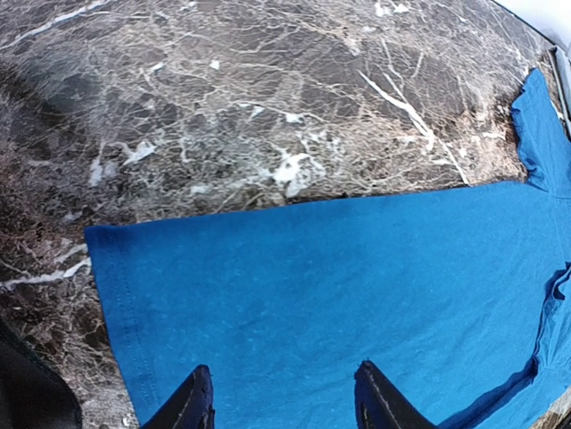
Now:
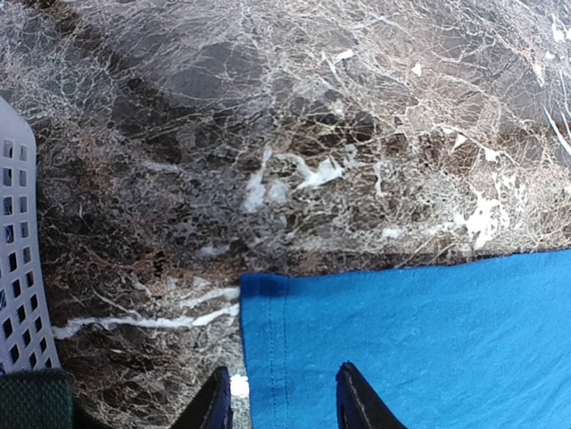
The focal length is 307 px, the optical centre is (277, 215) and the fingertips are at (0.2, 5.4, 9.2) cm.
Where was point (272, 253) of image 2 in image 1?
[110, 214]
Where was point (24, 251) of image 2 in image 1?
out of view
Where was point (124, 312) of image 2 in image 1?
[20, 273]
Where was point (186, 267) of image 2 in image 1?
[55, 231]
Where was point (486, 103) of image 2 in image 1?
[285, 77]
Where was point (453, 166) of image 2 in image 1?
[252, 131]
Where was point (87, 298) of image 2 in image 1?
out of view
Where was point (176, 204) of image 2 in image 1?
[48, 187]
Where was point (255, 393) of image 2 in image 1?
[112, 331]
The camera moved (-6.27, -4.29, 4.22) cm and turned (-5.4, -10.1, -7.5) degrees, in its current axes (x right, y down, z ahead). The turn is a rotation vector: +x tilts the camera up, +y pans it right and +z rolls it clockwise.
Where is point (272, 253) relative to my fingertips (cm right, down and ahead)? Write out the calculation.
Same point in image 1: (110, 214)
Lens distortion: too large to triangulate
Estimated depth ≈ 12.8 cm
Right of the camera = (x - centre x) * depth / focal length = (272 - 277) * 12.8 / 307 = -0.2 cm
Down from the camera = (y - centre y) * depth / focal length = (253 - 215) * 12.8 / 307 = 1.6 cm
Offset = (right, down, depth) - fingertips = (-0.2, 1.6, 12.8) - (0.2, 5.4, 9.2) = (-0.4, -3.8, 3.6) cm
Would the fingertips close on that exact spot? no
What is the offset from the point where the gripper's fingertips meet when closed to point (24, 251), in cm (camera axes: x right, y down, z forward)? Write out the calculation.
Same point in image 1: out of view, so can't triangulate
Estimated depth ≈ 9.9 cm
Right of the camera ≈ -10.8 cm
Down from the camera ≈ 1.5 cm
Offset = (right, down, depth) - fingertips = (-10.8, 1.5, 9.9) - (0.2, 5.4, 9.2) = (-11.0, -3.9, 0.7) cm
Would the fingertips close on that exact spot? no
